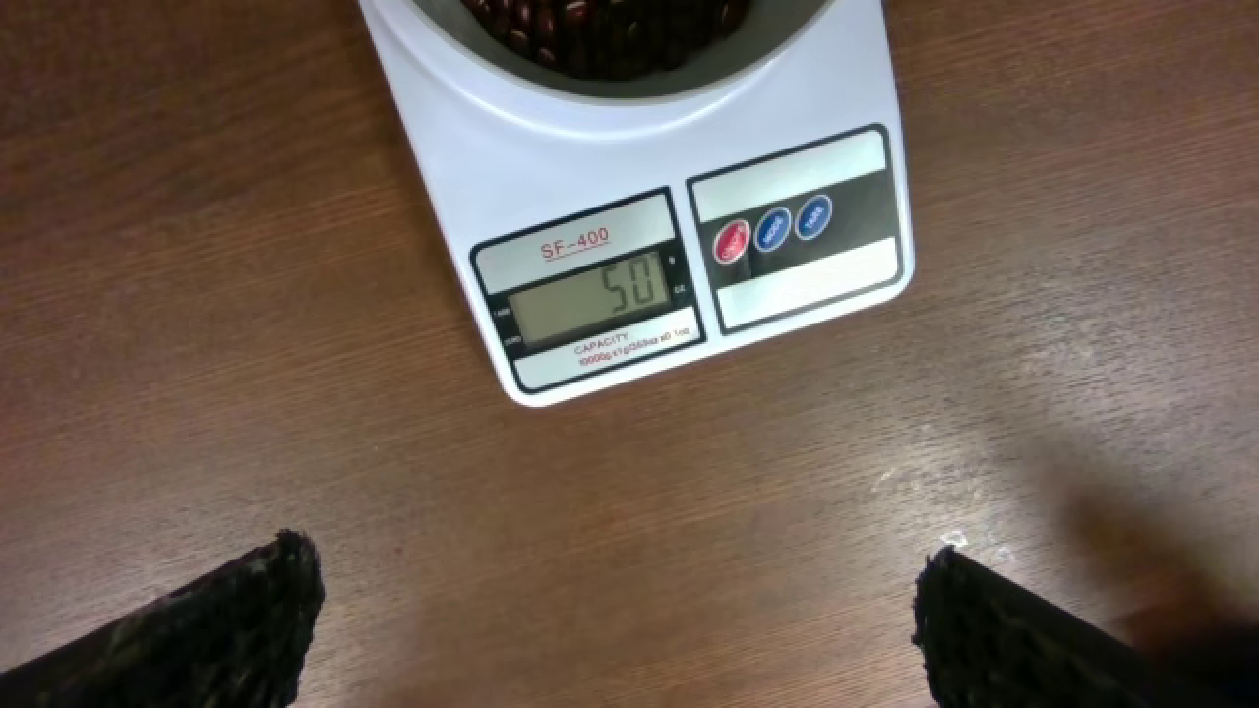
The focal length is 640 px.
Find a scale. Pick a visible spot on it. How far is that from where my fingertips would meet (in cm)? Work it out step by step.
Where the fingertips would meet: pixel (624, 581), depth: about 9.5 cm
Scale: pixel (675, 223), depth: about 21.1 cm
Ahead = object depth - fingertip depth = 21.1 - 9.5 = 11.6 cm
Right of the fingertips: about 1.6 cm
Down from the fingertips: about -7.7 cm
Total distance = sqrt(ahead^2 + right^2 + down^2) = sqrt(11.6^2 + 1.6^2 + (-7.7)^2) = 14.0 cm
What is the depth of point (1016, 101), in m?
0.232
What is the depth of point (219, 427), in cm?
23.5
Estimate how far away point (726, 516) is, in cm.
26.2
